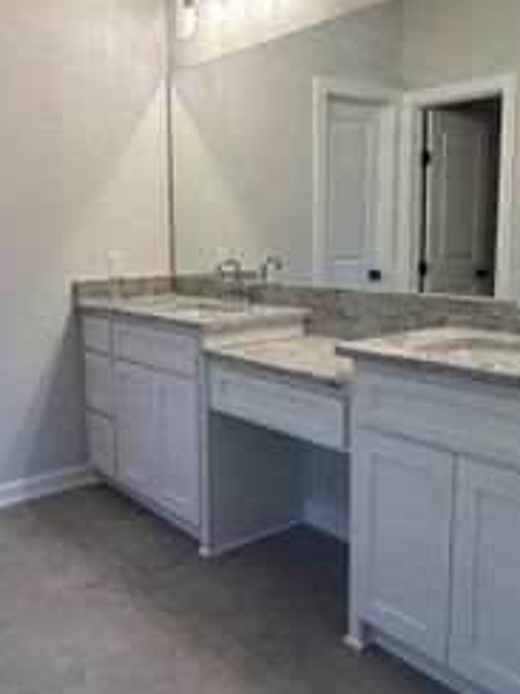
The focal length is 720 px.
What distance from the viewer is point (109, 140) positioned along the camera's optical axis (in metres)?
3.29

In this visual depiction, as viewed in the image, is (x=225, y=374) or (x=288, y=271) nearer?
(x=225, y=374)

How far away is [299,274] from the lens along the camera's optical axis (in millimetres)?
2945

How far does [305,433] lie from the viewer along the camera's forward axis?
2262 mm

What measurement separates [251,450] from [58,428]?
1040 millimetres

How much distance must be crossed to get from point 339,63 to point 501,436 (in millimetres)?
1587

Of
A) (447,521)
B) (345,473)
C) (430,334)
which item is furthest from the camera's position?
(345,473)

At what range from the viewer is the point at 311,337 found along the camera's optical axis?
9.44 feet

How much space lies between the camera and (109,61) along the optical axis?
3.24 meters

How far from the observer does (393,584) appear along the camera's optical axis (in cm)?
204

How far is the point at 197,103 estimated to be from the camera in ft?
10.8

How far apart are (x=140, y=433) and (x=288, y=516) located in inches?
27.3

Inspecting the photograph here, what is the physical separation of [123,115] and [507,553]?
2532 millimetres

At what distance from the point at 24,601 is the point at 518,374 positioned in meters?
1.73

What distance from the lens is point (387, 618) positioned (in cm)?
208

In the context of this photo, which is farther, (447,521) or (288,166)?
(288,166)

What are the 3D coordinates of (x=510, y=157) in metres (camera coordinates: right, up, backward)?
(0.74, 0.57, -2.22)

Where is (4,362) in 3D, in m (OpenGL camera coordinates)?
(-1.14, -0.07, -3.10)

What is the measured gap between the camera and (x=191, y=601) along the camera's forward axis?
7.89ft

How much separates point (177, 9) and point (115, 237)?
1.10 m

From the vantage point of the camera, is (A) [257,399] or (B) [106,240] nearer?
(A) [257,399]

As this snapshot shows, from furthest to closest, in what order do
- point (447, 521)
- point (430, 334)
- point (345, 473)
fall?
point (345, 473)
point (430, 334)
point (447, 521)

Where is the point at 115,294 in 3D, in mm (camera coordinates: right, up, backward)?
(-704, 256, -3394)
